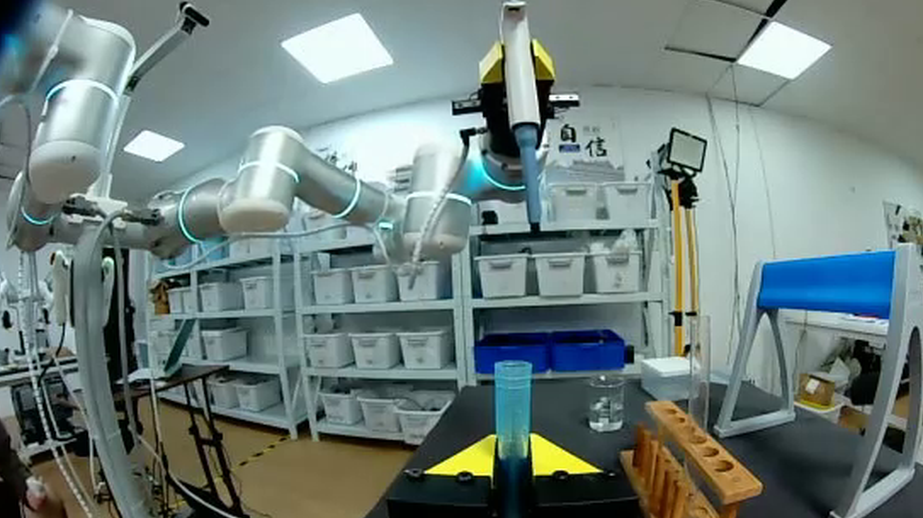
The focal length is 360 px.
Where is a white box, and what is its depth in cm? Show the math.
Position in the image: (560, 269)
Endpoints: (538, 275), (584, 273)
Size in pixels = √((584 − 538)² + (275 − 273)²) = 46 px
True size ≈ 25.0 cm
Depth = focal length × true size ÷ size in pixels = 360 × 25.0 ÷ 46 = 195.7 cm
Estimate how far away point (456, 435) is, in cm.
57.3
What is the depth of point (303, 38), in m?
1.414
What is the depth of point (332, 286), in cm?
215.1
